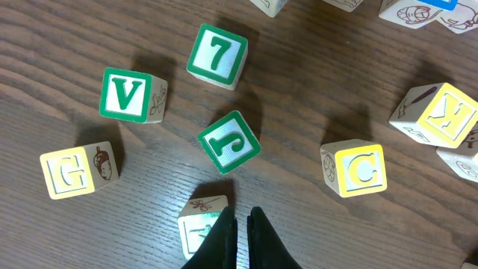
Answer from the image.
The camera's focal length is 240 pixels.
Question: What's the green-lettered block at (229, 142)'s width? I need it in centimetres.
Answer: 3.0

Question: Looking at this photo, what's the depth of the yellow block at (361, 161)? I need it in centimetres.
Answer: 14.8

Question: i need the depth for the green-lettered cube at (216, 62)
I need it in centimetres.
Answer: 14.5

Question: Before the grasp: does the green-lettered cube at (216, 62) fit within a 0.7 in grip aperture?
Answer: no

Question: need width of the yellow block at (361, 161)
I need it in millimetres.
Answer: 29

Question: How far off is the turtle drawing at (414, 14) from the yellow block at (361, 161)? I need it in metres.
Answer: 0.100

